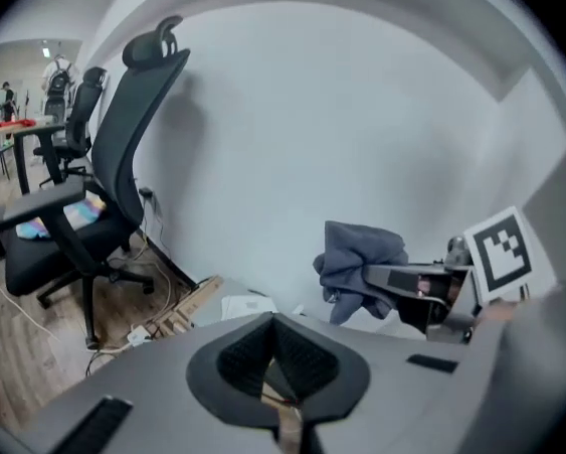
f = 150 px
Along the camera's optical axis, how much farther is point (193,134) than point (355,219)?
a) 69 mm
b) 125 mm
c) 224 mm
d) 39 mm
a
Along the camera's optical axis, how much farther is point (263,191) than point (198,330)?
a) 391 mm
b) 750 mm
a
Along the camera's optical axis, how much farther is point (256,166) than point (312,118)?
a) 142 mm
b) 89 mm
b
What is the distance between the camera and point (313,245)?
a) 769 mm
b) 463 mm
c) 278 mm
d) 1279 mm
b
